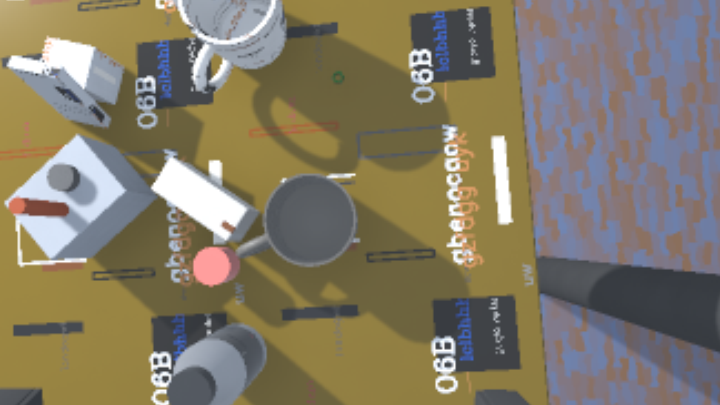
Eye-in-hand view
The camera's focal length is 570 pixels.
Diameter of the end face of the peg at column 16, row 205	1.2 cm
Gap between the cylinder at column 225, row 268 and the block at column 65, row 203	7.1 cm
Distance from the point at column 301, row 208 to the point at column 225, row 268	8.6 cm
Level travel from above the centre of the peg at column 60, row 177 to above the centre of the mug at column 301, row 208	20.0 cm
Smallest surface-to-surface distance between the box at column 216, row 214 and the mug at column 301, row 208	0.9 cm
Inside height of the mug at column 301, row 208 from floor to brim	5.8 cm
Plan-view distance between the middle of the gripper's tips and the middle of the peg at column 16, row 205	23.6 cm
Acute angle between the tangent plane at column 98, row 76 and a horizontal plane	89 deg
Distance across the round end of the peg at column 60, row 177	2.2 cm
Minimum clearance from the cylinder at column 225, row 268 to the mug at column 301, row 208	0.8 cm
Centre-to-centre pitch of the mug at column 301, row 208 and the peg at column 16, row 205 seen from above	20.1 cm
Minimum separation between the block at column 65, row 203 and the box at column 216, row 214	1.3 cm
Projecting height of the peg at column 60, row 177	1.0 cm
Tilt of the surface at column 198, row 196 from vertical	89 deg
